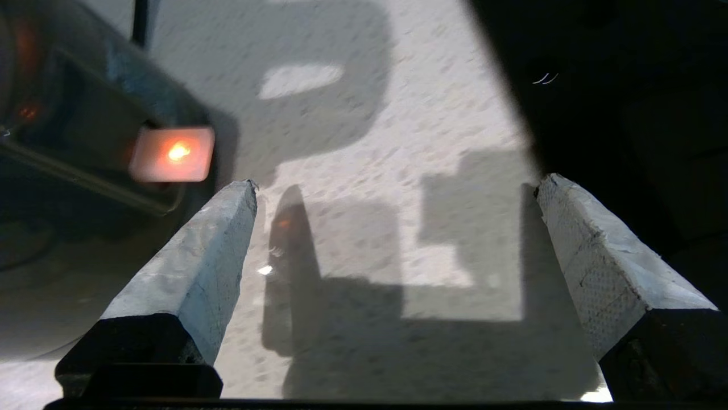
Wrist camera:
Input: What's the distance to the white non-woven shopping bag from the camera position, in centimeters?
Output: No white non-woven shopping bag in view.
Input: Give me the range from the camera to the lit orange switch. (Unit: centimeters)
Output: 11.7
